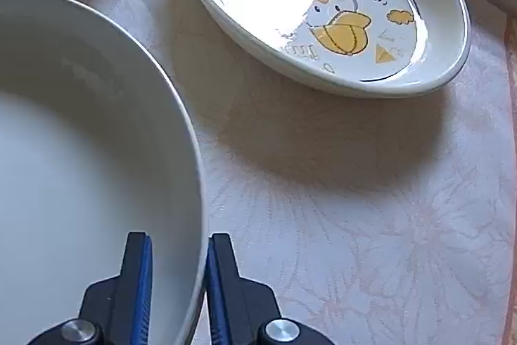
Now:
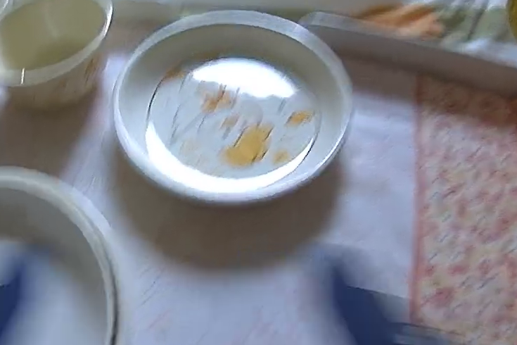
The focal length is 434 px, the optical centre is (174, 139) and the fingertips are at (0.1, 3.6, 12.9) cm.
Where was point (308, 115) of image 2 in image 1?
[411, 17]
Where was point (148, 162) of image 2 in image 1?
[220, 8]
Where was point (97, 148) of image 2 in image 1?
out of view
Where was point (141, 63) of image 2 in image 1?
out of view
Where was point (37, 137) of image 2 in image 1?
out of view
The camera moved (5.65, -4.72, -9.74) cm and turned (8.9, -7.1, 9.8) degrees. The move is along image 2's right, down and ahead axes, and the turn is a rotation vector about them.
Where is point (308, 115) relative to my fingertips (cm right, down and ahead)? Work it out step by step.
Match in image 1: (411, 17)
Lens distortion: too large to triangulate
Estimated depth ≈ 32.2 cm
Right of the camera ≈ 10.3 cm
Down from the camera ≈ -1.8 cm
From the fingertips = (right, down, depth) − fingertips = (10.3, -1.8, 32.2) − (0.1, 3.6, 12.9) = (10.2, -5.4, 19.3) cm
Would closing now pinch that exact spot? no
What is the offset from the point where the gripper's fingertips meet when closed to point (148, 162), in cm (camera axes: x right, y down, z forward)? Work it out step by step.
Match in image 1: (220, 8)
Lens distortion: small
With the camera's turn undone = (220, 8) rotated by (-8.9, 7.1, -9.8) degrees = (255, 67)
Disparity in x = 255 − 148 = 107 px
Pixels from centre = 255 − 174 = 81 px
Depth = (focal length × move right − pixels from centre × move ahead) / disparity = (434 × 5.65 − 81 × (-9.74)) / 107 = (2452.1 − (-788.94)) / 107 = 3241.04 / 107 = 30.3 cm
Right of the camera = (x − centre x) × depth / focal length = (148 − 174) × 30.3 / 434 = -1.8 cm
Down from the camera = (y − centre y) × depth / focal length = (162 − 139) × 30.3 / 434 = 1.6 cm
From the fingertips = (right, down, depth) − fingertips = (-1.8, 1.6, 30.3) − (0.1, 3.6, 12.9) = (-1.9, -2.0, 17.4) cm
Would closing now pinch that exact spot? no
